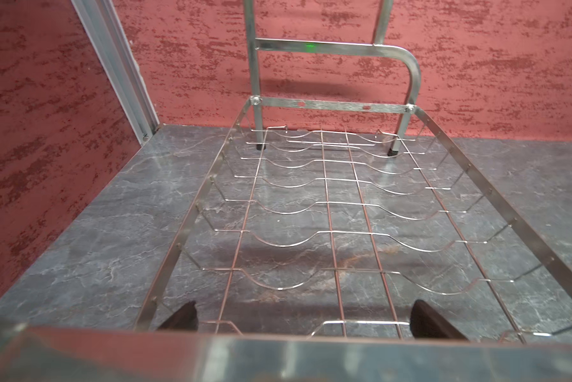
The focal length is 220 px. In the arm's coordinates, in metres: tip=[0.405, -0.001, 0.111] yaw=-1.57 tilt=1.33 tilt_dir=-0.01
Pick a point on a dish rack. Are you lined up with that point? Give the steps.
Dish rack: pixel (345, 185)
Where the gripper would land, going straight down: (295, 376)
Error right in the image ≈ 0.069 m
Error up in the image ≈ 0.204 m
Image right, in the arm's axes = (cos(yaw), sin(yaw)) = (cos(-1.57), sin(-1.57)) = (0.001, -1.000)
Image up, in the arm's axes = (-sin(yaw), cos(yaw)) = (1.000, 0.001)
Move = error right × image right + error up × image up = 0.069 × (0.001, -1.000) + 0.204 × (1.000, 0.001) = (0.204, -0.069) m
New position = tip + move = (0.405, -0.001) + (0.204, -0.069) = (0.609, -0.070) m
Length of the move = √(0.204² + (-0.069)²) = 0.215 m
Lined up (within 0.02 m)? 0.215 ≥ 0.02, so no
